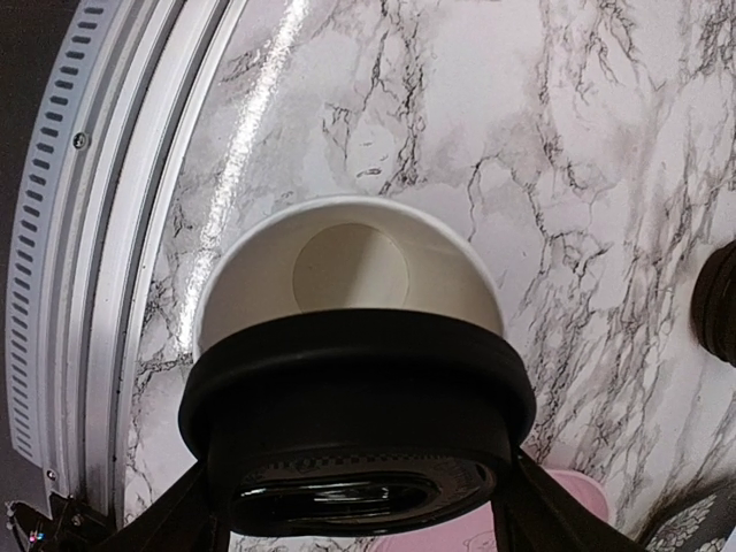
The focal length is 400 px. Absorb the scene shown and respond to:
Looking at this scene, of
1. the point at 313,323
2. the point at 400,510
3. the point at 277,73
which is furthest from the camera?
the point at 277,73

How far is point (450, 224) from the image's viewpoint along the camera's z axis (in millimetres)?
208

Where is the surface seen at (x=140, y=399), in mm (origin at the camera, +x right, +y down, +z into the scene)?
(-143, 83, 225)

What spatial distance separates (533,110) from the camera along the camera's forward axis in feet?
0.645

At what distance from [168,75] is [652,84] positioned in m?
0.305

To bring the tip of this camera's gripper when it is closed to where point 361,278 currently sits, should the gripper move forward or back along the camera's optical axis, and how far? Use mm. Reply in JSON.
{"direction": "forward", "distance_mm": 114}

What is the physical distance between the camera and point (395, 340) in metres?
0.069

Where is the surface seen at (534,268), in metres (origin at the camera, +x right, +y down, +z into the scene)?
(0.101, -0.003, 0.213)

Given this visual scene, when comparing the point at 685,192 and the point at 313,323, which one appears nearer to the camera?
the point at 313,323

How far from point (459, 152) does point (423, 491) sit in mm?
168

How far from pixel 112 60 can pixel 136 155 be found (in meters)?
0.067

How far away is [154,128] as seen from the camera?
0.196 meters

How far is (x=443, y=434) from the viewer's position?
0.066 m

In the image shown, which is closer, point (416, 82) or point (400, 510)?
point (400, 510)

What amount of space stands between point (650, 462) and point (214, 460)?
13.84 inches

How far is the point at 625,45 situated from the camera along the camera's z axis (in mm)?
187

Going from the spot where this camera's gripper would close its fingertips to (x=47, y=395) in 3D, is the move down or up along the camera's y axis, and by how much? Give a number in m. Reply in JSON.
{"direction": "down", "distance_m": 0.041}

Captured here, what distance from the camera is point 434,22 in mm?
187

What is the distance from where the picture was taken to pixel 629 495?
254 millimetres

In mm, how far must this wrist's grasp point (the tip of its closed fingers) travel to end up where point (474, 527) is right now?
220

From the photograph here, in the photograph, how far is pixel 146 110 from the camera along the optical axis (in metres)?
0.194

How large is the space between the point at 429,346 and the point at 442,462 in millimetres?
25

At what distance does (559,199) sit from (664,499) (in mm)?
322

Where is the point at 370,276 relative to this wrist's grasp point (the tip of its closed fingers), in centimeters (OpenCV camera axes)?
(0.5, -5.0, 11.4)

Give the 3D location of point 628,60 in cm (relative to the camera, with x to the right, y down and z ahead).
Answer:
(17.4, -13.8, 18.9)

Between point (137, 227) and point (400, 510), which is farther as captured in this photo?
point (137, 227)

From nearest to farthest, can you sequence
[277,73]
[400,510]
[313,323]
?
[313,323] → [400,510] → [277,73]
